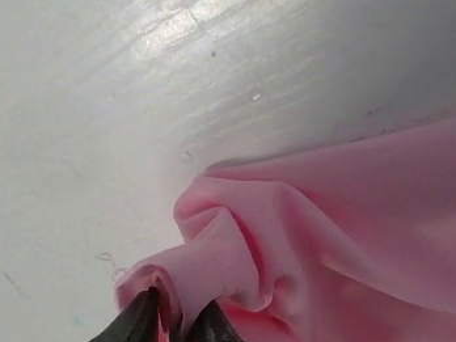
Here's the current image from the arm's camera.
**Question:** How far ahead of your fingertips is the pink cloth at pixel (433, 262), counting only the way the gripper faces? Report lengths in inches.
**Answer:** 0.3in

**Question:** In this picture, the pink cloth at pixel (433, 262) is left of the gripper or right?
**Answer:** right

